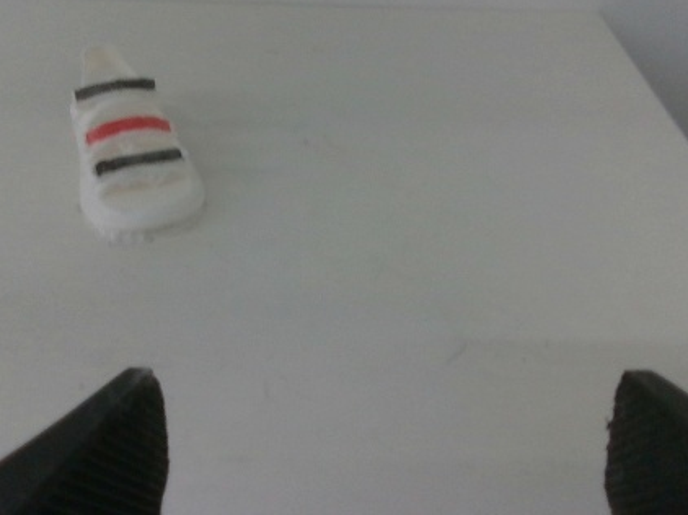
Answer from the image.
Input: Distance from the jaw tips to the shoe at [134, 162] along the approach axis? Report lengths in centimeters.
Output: 24.1 centimeters
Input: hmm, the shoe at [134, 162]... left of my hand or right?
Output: left
